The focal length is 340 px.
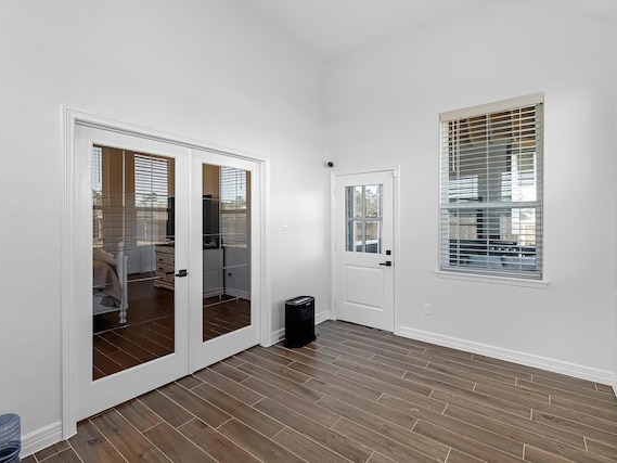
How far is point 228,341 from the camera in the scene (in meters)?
3.49

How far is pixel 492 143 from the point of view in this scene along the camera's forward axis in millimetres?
3452

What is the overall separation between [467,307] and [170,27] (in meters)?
3.91

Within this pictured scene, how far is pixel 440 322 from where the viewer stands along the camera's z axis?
12.5 ft

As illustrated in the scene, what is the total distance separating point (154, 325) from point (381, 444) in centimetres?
202

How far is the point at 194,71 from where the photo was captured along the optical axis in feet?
10.0

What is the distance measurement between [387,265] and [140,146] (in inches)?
118

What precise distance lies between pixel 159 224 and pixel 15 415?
1.53 meters

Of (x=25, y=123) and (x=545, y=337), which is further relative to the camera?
(x=545, y=337)

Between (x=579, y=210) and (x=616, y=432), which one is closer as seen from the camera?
(x=616, y=432)

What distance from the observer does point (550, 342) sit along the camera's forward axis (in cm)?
314

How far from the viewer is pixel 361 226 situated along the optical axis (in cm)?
449

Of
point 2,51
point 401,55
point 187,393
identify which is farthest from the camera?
point 401,55

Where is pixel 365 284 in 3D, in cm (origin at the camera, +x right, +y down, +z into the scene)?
(76, 70, 444)

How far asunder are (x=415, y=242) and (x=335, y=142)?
5.79 feet

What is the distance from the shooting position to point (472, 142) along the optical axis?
11.8ft

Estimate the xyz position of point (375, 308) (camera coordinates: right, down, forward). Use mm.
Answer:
(875, 1000, 4362)

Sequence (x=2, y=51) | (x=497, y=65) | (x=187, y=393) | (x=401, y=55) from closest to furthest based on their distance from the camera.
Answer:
1. (x=2, y=51)
2. (x=187, y=393)
3. (x=497, y=65)
4. (x=401, y=55)

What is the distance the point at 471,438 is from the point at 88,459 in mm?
2394

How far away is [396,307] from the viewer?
13.6 ft

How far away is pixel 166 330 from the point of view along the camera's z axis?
297 cm

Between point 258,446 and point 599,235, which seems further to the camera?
point 599,235

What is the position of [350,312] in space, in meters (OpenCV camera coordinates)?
(0.58, 1.12, 4.62)
